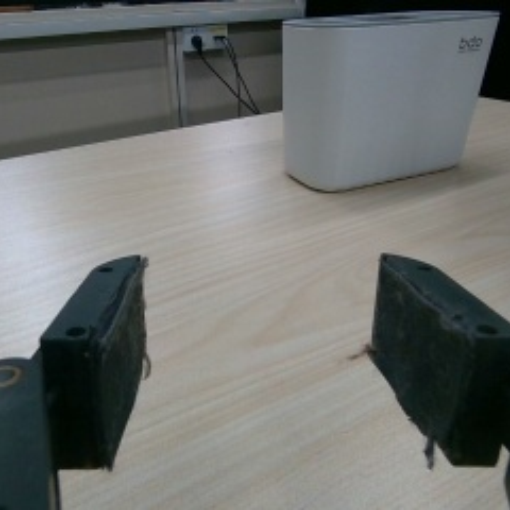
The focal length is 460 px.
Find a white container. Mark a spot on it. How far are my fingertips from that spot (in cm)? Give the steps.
Where the fingertips would meet: at (264, 285), depth ≈ 11.4 cm
White container: at (383, 69), depth ≈ 29.9 cm
Forward = object depth - fingertip depth = 29.9 - 11.4 = 18.5 cm
Right of the fingertips ≈ 9.3 cm
Down from the fingertips ≈ -12.9 cm
Straight-line distance = √(forward² + right² + down²) = √(18.5² + 9.3² + (-12.9)²) = 24.4 cm
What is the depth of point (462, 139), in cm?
35.9
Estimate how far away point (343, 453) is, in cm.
15.0
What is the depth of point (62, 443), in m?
0.07
